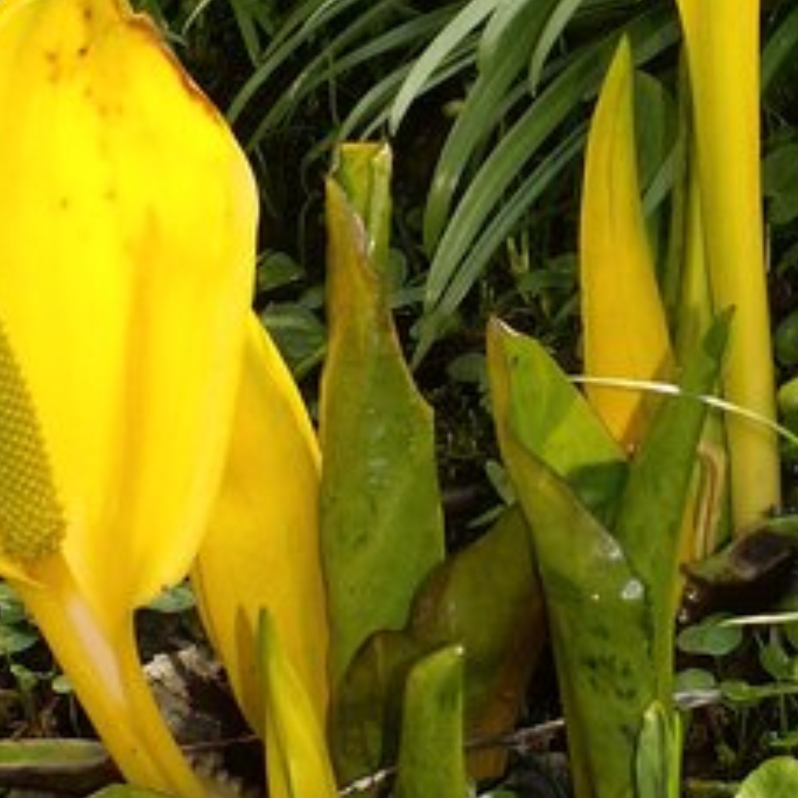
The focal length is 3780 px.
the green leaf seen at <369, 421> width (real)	3.3 centimetres.
